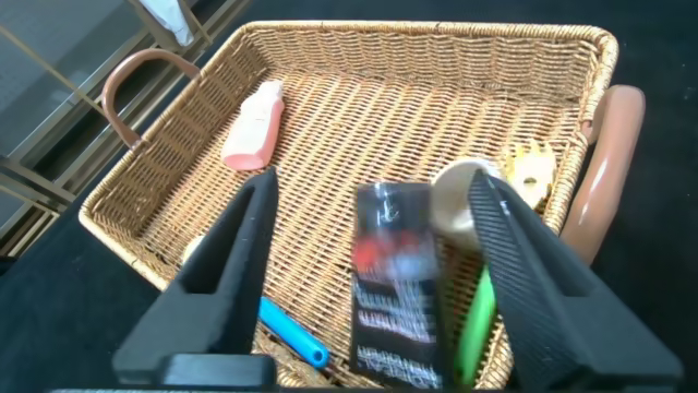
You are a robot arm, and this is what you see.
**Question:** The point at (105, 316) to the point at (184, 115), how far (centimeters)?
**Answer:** 23.1

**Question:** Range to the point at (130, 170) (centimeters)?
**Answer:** 37.9

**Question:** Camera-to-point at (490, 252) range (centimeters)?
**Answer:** 10.7

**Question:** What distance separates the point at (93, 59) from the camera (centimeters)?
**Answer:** 184.4

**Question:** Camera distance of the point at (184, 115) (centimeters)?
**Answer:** 41.1

